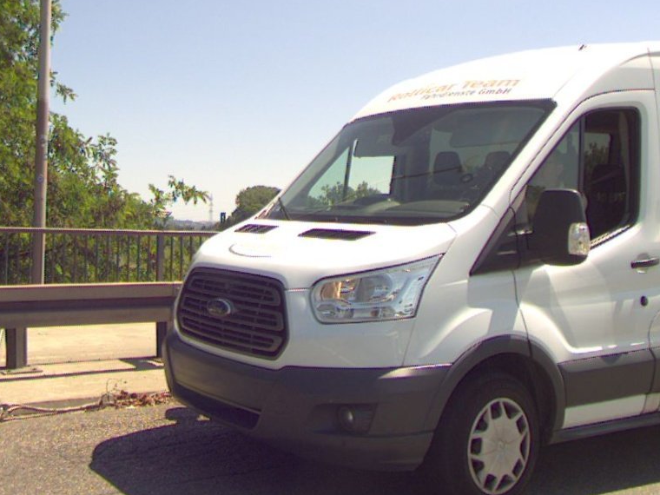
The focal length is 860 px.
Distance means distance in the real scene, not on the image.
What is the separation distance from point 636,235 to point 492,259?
120 centimetres

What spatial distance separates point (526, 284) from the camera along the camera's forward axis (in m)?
4.55

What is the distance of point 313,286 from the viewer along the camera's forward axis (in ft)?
15.6

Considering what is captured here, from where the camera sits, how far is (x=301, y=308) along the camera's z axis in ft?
16.0

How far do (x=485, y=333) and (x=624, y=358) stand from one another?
1060 mm

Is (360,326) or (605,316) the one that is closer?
(360,326)

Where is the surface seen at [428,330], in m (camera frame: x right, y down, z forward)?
(0.45, 0.38, 4.32)

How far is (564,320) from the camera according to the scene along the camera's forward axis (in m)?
4.67

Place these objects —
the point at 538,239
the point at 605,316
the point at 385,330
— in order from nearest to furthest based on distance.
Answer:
the point at 385,330
the point at 538,239
the point at 605,316

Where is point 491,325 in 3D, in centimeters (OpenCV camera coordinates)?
(75, 35, 441)

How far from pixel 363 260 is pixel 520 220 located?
0.81 m

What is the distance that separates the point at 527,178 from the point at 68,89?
37.0 ft

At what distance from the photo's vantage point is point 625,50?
5.68 m

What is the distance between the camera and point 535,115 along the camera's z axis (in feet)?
18.0

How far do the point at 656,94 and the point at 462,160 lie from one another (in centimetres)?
175

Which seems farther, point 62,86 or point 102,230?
point 62,86

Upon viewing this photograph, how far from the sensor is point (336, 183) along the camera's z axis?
5976 millimetres

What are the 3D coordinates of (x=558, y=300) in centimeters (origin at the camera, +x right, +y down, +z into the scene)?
(111, 25, 466)

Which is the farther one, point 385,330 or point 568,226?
point 568,226

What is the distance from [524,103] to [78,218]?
7376 millimetres

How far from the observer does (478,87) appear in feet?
19.2

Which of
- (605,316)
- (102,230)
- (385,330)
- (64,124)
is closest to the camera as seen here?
(385,330)

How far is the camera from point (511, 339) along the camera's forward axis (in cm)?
445
